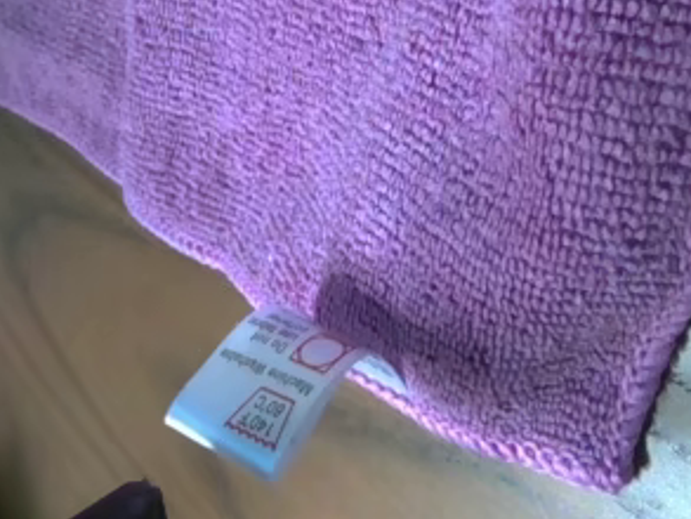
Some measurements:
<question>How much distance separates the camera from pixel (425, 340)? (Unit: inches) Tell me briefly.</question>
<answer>In this image, the depth of pixel (425, 340) is roughly 4 inches.</answer>
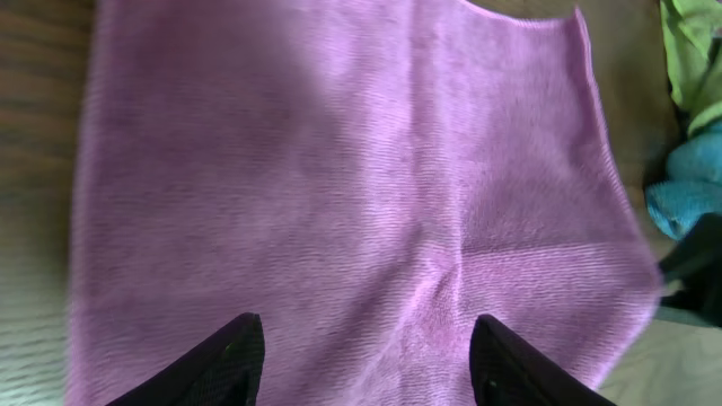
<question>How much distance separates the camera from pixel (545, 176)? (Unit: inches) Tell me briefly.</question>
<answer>In this image, the depth of pixel (545, 176) is roughly 11 inches.</answer>
